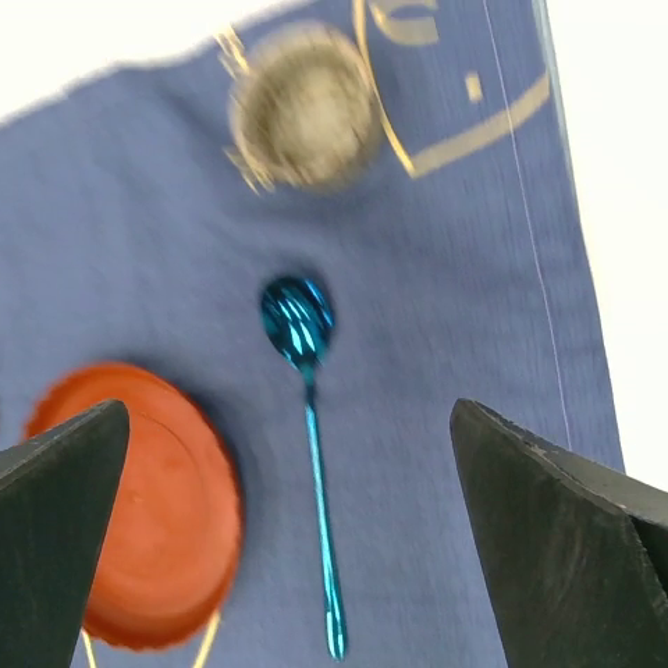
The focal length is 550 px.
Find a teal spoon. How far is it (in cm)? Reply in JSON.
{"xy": [297, 313], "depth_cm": 28.0}
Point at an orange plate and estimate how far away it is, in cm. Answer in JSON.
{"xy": [170, 555], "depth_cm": 33.2}
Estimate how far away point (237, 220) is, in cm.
31.6
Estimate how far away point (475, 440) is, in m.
0.135
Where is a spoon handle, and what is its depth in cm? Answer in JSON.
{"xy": [337, 643], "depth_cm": 29.1}
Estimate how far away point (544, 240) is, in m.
0.253
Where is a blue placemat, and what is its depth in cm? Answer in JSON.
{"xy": [93, 230], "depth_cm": 35.7}
